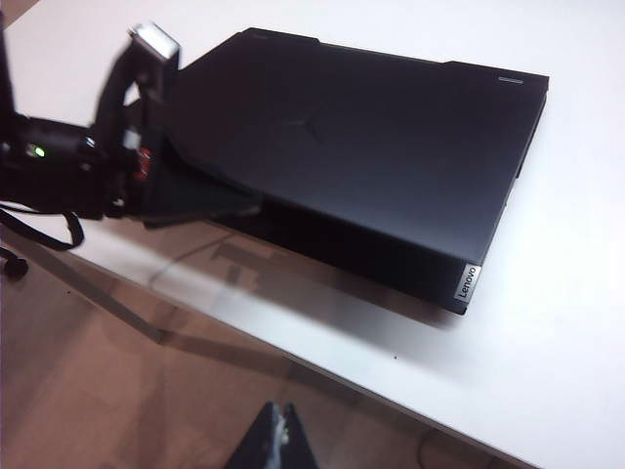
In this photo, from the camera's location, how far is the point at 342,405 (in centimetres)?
104.7

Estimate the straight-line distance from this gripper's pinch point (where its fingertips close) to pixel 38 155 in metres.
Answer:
0.249

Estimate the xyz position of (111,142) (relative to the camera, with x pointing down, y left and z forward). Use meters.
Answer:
(-0.055, 0.125, 0.270)

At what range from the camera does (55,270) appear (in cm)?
84.8

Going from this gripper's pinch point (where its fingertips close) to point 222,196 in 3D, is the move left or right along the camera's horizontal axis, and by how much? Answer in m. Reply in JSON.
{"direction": "left", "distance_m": 0.059}

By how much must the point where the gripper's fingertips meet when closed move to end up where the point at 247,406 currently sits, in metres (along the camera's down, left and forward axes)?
(0.386, 0.163, 0.990)

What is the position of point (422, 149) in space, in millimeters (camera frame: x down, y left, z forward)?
(-67, -84, 358)

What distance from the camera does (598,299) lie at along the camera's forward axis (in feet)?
1.098

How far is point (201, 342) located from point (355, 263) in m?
0.932

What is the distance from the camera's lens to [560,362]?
12.46 inches

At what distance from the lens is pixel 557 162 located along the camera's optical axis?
0.403 m

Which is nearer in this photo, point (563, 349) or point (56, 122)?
point (56, 122)

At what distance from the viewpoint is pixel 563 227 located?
37.0 cm

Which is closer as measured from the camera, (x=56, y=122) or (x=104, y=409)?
(x=56, y=122)

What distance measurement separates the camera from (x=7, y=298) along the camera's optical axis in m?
1.390

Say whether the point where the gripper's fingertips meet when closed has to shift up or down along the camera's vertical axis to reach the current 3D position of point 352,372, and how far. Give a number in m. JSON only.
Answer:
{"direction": "down", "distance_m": 0.069}

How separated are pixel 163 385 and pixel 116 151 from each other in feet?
3.345

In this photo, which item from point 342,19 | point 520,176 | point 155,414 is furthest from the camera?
point 155,414

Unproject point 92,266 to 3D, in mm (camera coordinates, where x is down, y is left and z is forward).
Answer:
(33, 228, 450)

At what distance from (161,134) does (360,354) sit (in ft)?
0.706

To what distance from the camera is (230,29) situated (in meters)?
0.601

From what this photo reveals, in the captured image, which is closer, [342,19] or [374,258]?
[374,258]

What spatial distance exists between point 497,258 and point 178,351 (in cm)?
102.1

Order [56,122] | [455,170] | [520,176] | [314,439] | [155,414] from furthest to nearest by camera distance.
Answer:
1. [155,414]
2. [314,439]
3. [520,176]
4. [455,170]
5. [56,122]

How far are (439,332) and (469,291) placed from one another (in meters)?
0.039

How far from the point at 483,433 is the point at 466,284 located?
10.2 centimetres

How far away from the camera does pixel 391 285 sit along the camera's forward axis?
0.354 meters
